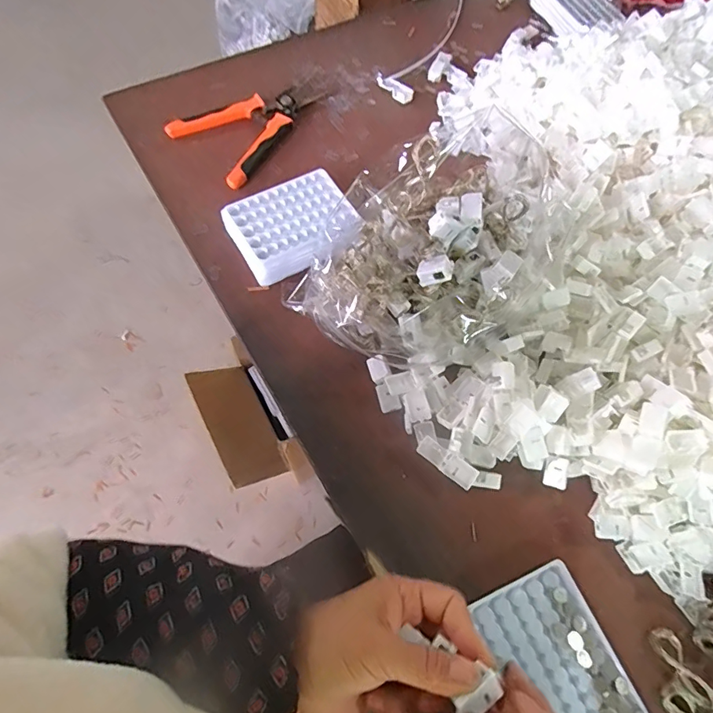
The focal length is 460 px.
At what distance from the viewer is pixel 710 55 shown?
1.646ft

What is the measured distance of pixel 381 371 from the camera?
1.452 ft

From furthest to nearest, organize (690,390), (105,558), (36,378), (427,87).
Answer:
(36,378) > (427,87) > (690,390) > (105,558)

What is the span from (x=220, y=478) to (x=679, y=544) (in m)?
0.98

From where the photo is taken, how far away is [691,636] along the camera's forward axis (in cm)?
37.0

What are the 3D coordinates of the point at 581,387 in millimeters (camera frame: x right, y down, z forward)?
(205, 28, 415)

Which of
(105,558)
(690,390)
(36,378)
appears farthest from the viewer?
(36,378)

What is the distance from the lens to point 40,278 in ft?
4.49

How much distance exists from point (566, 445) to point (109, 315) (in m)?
1.25

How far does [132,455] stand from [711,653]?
110.6 cm

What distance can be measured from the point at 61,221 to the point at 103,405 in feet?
2.11

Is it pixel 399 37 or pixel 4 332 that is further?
pixel 4 332

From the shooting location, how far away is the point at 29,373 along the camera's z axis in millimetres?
1184

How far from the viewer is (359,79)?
65.4 cm

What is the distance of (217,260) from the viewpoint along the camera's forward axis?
1.650 feet

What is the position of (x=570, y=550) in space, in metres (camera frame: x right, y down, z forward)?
(0.183, 0.166, 0.389)

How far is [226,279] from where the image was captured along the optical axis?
496 mm

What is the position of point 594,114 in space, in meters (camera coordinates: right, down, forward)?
(0.261, -0.266, 0.501)

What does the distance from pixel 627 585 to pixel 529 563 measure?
8.6 cm

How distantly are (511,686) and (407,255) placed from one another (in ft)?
1.02

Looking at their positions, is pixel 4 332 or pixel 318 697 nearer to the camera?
pixel 318 697

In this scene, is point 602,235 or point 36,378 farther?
point 36,378

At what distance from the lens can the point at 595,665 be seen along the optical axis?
351mm
